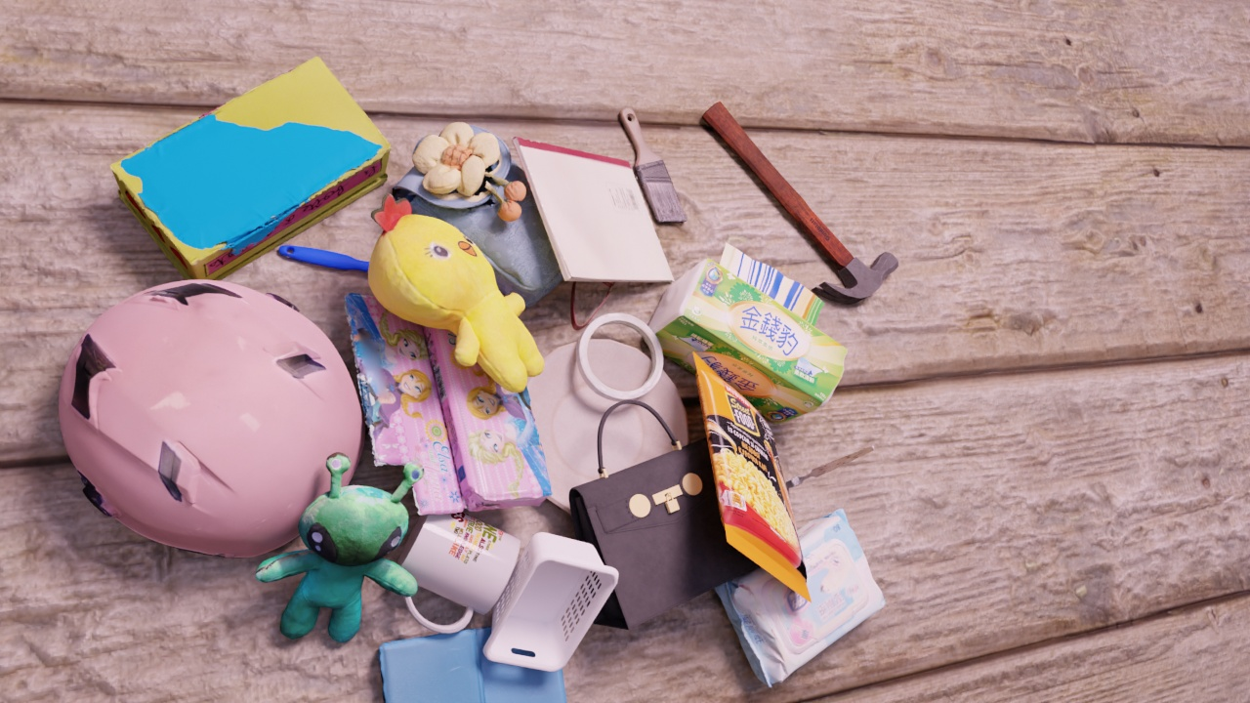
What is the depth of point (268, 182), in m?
0.802
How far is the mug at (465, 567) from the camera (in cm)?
81.1
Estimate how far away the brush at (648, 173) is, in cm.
103.8
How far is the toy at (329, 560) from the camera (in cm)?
75.1
